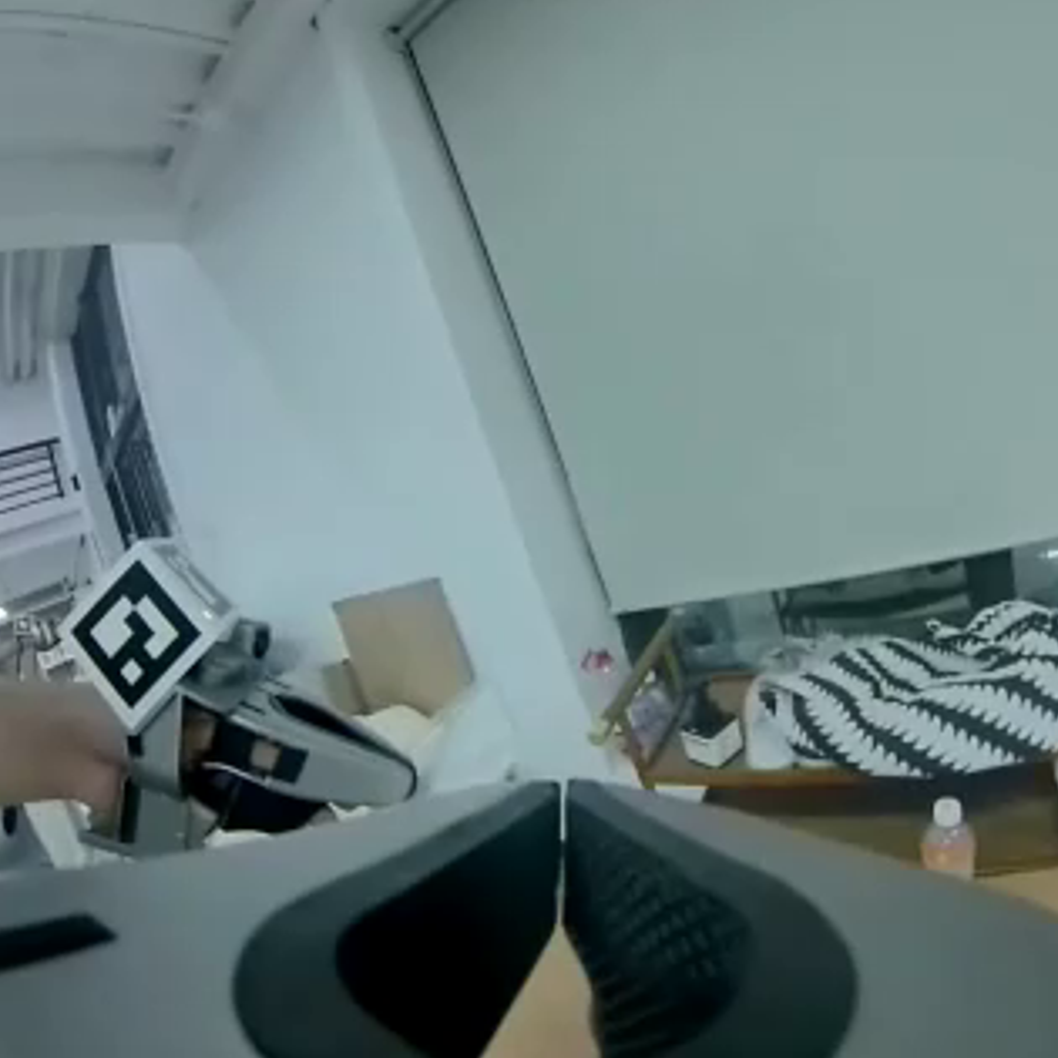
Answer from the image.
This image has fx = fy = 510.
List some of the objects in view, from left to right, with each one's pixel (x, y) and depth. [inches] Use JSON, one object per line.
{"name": "cardboard box", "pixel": [404, 646], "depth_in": 61.3}
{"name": "clear plastic bottle", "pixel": [945, 844], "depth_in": 18.1}

